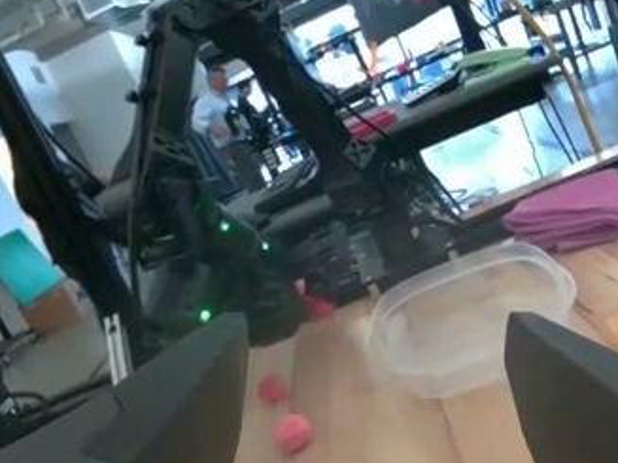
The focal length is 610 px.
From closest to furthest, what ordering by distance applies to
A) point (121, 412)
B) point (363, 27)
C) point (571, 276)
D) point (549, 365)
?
point (121, 412) → point (549, 365) → point (571, 276) → point (363, 27)

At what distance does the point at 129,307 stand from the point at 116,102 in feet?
15.05

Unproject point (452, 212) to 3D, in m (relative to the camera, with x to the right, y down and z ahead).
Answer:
(0.198, -0.026, 0.836)

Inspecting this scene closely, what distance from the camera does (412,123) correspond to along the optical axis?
104.8cm

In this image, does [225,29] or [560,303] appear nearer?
[560,303]

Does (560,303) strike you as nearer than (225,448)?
No

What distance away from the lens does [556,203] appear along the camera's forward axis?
67.5cm

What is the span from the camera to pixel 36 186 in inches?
29.82

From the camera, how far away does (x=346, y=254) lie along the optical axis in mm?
610

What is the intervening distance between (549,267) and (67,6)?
5119 millimetres

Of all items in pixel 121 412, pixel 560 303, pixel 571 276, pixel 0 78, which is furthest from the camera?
pixel 0 78

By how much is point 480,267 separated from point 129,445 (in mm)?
601

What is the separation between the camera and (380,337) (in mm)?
594

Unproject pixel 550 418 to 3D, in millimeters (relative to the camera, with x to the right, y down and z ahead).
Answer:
(36, 27, 89)

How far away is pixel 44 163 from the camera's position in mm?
754

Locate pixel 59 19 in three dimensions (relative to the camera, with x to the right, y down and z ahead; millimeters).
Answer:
(-1970, -1676, 4871)

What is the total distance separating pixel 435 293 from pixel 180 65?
1.163ft

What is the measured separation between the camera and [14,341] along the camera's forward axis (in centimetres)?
450.6

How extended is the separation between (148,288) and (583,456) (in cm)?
48.6

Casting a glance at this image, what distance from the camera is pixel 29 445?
0.06 meters

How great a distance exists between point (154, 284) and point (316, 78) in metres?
0.30

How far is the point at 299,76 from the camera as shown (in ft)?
2.22

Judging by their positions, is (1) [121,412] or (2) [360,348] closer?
(1) [121,412]
